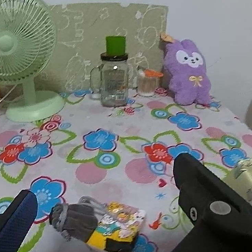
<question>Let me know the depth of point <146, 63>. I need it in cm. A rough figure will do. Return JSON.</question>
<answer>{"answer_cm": 67}</answer>
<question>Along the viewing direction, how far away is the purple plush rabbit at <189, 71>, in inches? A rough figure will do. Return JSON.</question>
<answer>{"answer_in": 23}</answer>
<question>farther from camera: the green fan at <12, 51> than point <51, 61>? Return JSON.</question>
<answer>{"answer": false}</answer>
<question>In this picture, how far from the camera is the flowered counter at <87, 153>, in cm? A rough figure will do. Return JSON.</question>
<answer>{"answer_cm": 39}</answer>
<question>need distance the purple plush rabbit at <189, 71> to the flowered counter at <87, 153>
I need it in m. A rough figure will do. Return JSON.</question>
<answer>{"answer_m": 0.38}</answer>
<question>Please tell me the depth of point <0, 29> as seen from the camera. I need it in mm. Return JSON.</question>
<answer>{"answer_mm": 331}</answer>
